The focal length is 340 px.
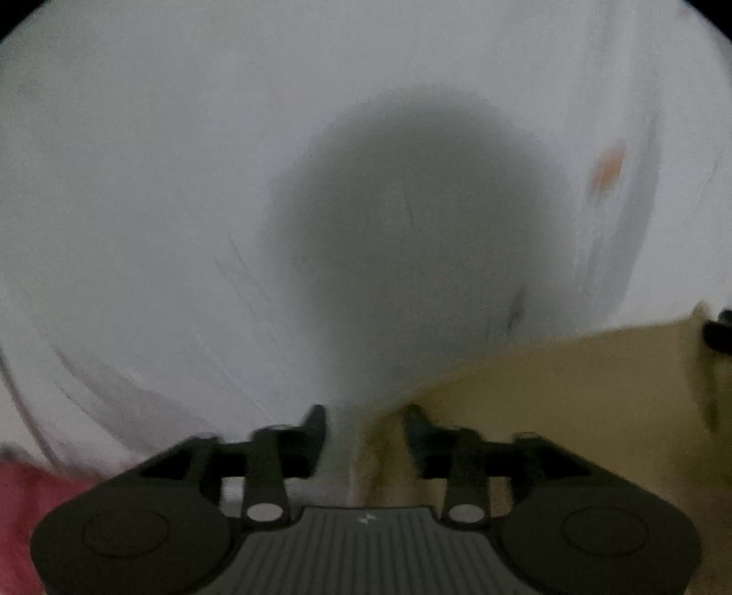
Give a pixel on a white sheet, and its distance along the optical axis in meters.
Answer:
(183,183), 0.315 meters

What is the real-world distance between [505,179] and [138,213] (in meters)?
0.41

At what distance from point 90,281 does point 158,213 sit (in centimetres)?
16.5

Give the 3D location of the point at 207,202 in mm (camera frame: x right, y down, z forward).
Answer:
(-163, -131, 319)

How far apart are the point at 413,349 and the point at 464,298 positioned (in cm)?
7.3

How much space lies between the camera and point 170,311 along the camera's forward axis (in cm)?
36.4

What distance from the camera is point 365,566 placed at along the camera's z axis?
0.05 meters

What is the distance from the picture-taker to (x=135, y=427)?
0.46 meters

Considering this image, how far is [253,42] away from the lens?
0.26m

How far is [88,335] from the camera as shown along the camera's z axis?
397 mm

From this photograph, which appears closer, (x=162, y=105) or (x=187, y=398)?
(x=162, y=105)

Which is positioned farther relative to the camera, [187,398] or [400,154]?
[187,398]

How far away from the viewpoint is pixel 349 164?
0.972ft

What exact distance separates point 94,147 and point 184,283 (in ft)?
0.83

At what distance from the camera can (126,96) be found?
0.931ft

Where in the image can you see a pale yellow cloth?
[572, 389]

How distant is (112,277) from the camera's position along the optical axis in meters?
0.36

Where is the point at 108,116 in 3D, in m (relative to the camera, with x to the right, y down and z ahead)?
(-0.333, -0.276, 0.292)
